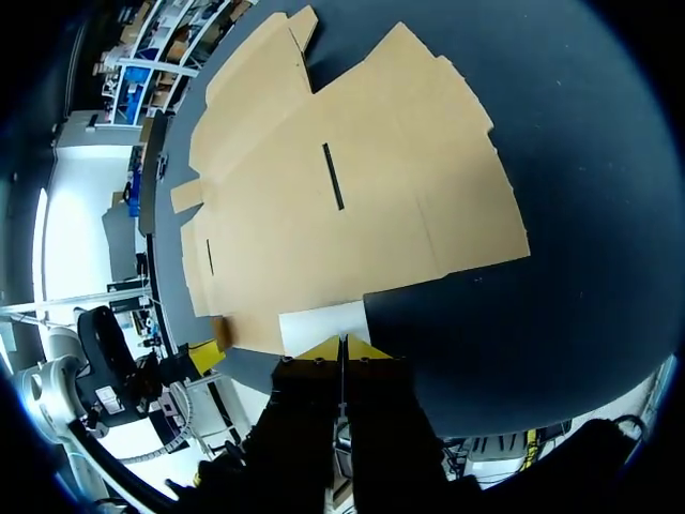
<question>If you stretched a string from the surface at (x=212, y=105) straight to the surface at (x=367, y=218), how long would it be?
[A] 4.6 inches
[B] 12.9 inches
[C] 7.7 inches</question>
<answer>B</answer>
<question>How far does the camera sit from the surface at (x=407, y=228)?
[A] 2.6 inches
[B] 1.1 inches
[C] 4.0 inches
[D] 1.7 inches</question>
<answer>C</answer>
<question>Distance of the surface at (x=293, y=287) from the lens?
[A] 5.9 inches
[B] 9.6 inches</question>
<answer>A</answer>
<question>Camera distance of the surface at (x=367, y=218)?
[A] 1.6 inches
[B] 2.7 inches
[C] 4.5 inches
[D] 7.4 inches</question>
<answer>C</answer>
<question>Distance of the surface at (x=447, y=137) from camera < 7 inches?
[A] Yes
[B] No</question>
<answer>A</answer>
